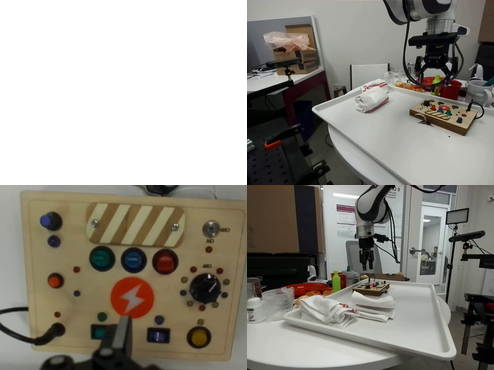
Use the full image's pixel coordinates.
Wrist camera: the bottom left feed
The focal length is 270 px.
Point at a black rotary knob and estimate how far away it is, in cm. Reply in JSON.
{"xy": [205, 288], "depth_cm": 22.2}
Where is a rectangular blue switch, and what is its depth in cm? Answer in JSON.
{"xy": [158, 335], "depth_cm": 24.9}
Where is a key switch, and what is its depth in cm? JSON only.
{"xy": [211, 229], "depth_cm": 22.3}
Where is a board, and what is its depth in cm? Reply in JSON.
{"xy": [138, 273], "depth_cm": 23.8}
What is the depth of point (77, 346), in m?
0.260
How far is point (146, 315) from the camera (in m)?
0.248
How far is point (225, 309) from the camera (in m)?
0.241
